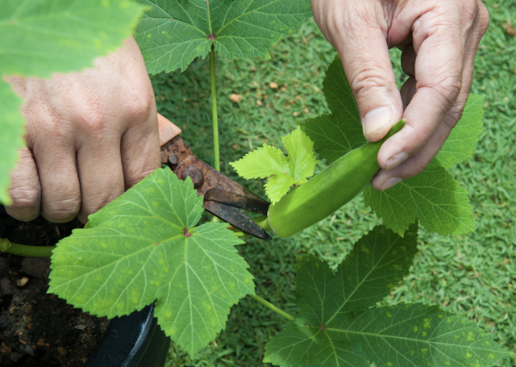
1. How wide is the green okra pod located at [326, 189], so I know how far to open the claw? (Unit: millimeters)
25 millimeters.
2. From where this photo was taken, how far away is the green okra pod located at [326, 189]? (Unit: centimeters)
37.2 centimeters.
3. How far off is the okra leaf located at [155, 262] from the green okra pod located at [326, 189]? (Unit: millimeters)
120 millimeters.
